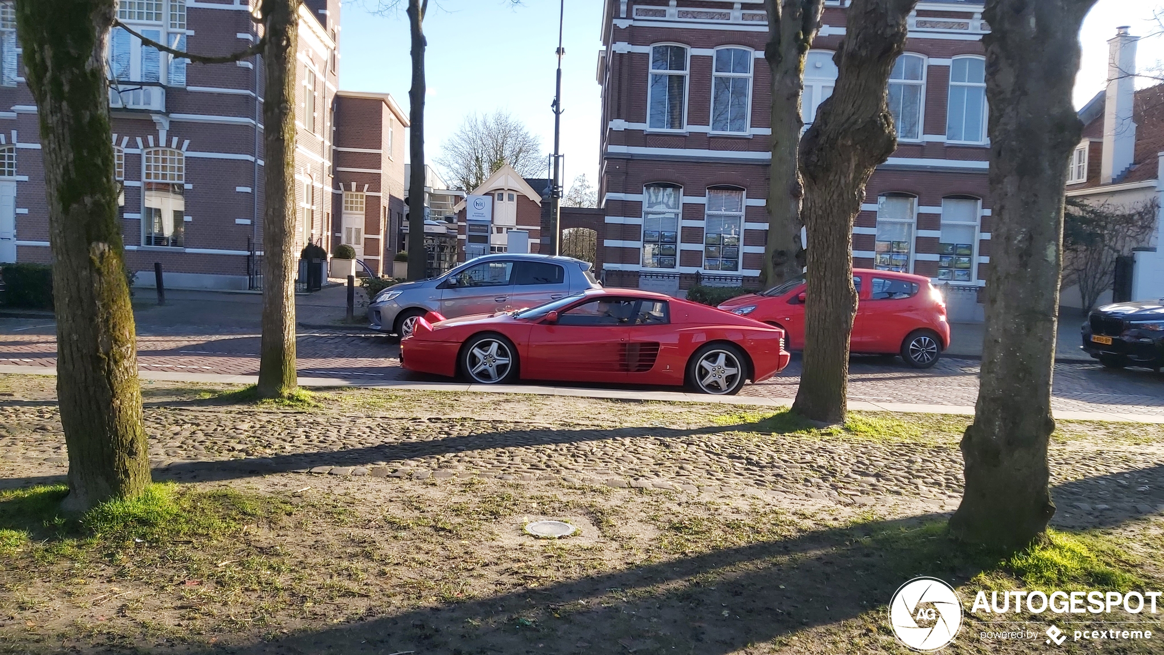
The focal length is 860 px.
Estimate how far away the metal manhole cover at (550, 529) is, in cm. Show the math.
Opposite edges: (524, 529), (575, 529)
Physical span ≈ 30.2 cm
Apparent span = 575 - 524 = 51 px
Depth = focal length · physical span / apparent span = 860 · 30.2 / 51 = 509.3 cm
